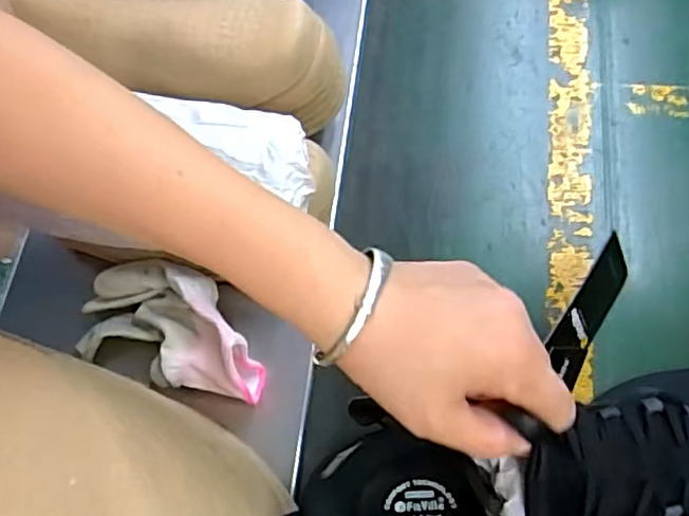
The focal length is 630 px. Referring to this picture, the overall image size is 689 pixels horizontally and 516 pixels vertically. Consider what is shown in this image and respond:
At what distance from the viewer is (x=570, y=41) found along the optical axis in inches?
21.21

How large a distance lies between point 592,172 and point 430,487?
268 mm

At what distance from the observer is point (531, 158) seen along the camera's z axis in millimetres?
498

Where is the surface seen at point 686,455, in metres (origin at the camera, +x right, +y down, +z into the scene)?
(0.171, 0.099, 0.314)

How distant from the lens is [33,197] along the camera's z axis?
0.249 meters

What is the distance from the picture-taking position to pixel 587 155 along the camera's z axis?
0.492 meters

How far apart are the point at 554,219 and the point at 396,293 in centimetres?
25.6

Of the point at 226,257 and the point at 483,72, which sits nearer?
the point at 226,257

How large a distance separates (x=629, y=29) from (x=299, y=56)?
1.032 feet

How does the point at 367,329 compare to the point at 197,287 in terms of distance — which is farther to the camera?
the point at 197,287

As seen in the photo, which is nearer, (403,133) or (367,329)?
(367,329)

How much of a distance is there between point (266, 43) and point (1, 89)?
0.204m

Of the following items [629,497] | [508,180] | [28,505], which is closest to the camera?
[28,505]

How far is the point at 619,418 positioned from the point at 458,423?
0.103 meters

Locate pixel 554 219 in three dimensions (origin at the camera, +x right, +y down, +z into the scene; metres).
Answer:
(0.160, -0.029, 0.478)

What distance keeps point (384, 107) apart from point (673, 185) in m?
0.234

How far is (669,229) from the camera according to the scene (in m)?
0.472

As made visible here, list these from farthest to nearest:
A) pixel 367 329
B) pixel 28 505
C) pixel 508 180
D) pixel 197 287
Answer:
1. pixel 508 180
2. pixel 197 287
3. pixel 367 329
4. pixel 28 505

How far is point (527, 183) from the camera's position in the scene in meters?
0.490

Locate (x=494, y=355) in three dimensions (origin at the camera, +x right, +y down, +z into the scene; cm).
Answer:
(6.2, 4.0, 26.0)

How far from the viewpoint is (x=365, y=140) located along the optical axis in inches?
20.06

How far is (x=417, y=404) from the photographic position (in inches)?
10.62

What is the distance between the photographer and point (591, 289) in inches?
15.10
